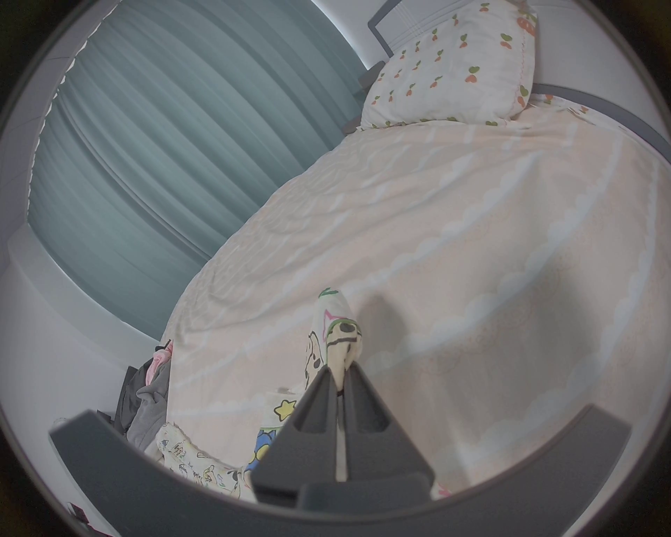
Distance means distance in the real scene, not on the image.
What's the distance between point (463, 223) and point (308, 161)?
about 45.7 inches
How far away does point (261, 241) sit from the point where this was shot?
about 19.5 inches
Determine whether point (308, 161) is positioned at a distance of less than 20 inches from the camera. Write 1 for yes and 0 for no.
0
